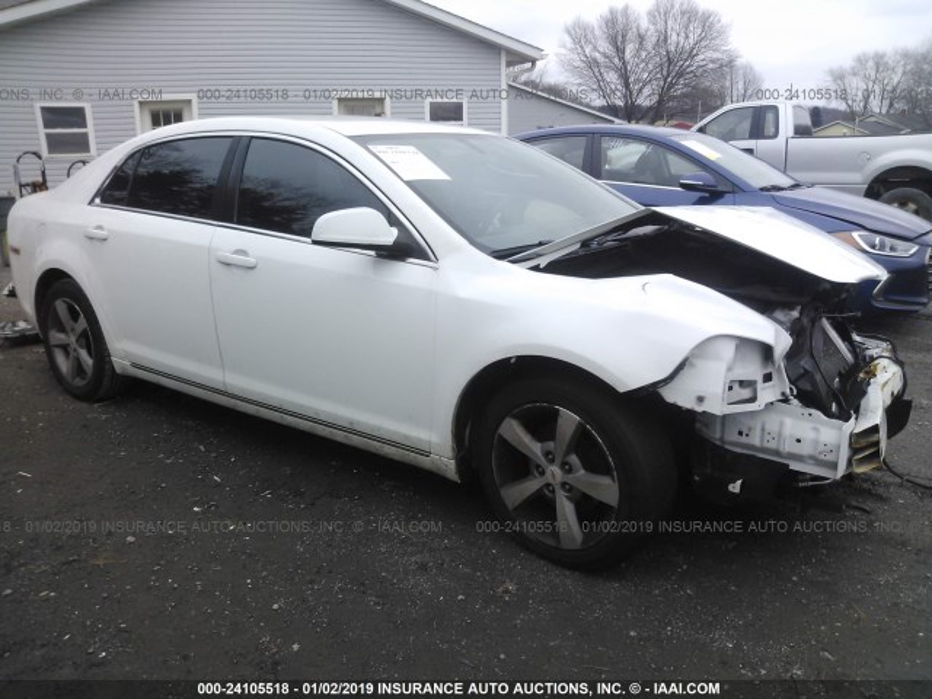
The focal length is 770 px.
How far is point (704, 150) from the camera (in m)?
6.355
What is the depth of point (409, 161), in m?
3.215
